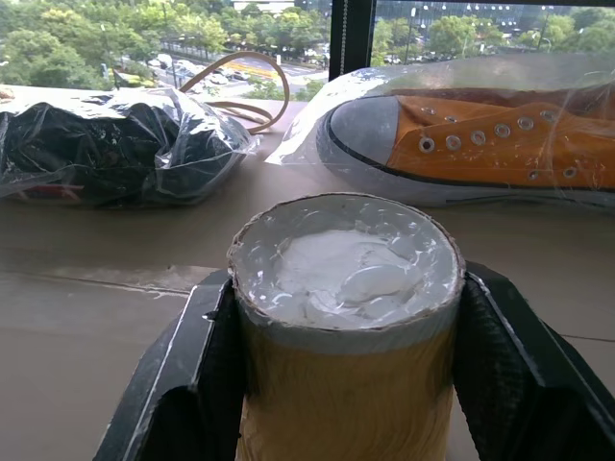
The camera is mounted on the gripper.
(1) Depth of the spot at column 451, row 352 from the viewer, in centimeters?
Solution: Approx. 8.1 centimeters
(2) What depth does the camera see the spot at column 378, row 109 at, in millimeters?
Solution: Approx. 269 millimeters
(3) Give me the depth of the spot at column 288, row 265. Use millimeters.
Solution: Approx. 87 millimeters
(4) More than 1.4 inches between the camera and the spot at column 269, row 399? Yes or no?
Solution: Yes
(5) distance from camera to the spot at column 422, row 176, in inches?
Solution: Approx. 10.4 inches
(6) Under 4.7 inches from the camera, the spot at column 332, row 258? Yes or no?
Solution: Yes
